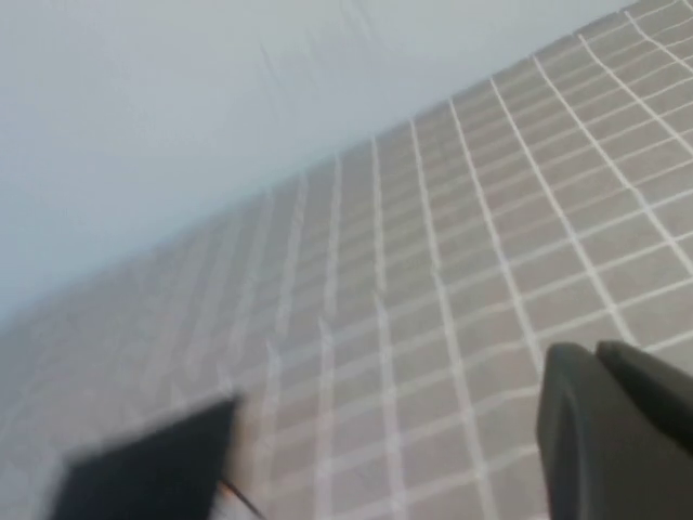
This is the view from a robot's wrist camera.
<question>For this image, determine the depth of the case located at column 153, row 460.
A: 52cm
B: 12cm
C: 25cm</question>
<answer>A</answer>
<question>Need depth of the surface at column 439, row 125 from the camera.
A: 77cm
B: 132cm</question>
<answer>A</answer>
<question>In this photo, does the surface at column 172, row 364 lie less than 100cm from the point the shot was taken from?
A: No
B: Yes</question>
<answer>B</answer>
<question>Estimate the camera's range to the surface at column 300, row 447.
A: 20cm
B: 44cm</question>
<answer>B</answer>
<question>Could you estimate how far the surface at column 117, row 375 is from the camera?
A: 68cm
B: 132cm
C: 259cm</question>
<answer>A</answer>
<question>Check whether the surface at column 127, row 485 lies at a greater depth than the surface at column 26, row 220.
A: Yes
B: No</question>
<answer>B</answer>
